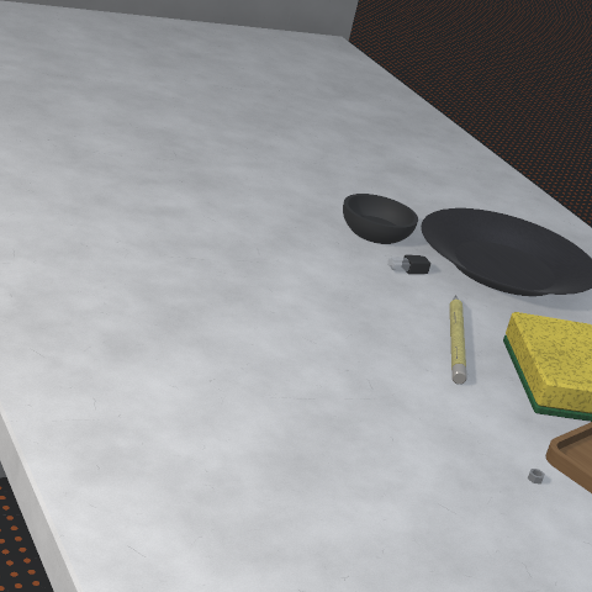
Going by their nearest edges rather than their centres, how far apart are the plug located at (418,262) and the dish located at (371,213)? 3.0 centimetres
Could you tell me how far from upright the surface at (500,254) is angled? 90°
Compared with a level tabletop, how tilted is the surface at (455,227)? 27°
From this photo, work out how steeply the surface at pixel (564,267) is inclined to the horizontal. 26°
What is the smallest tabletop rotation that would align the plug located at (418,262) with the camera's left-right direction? 23°
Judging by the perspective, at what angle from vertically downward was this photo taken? 64°
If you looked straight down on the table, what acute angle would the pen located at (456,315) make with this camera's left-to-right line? 84°
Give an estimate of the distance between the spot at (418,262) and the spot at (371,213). 10.2 centimetres
